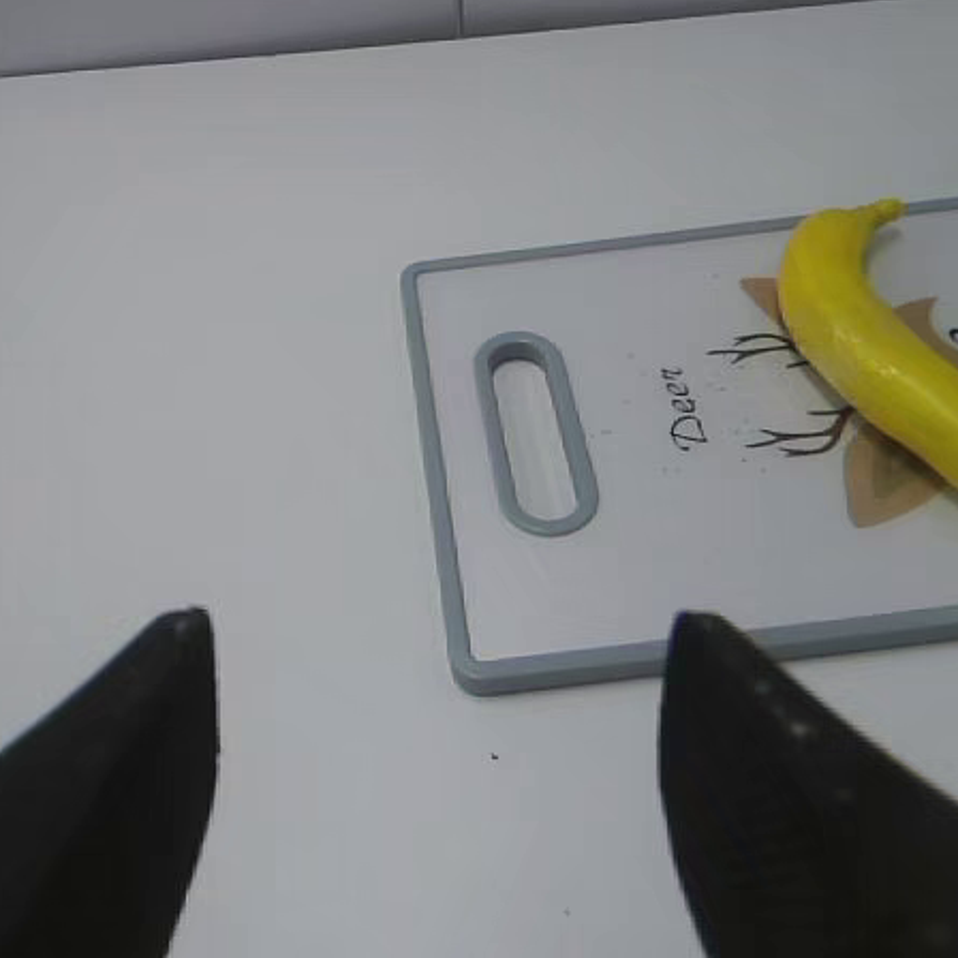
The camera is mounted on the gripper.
| hand lateral shift for the banana | 17.9 centimetres to the right. |
| the banana forward separation from the gripper tips along the gripper's axis | 29.0 centimetres. |
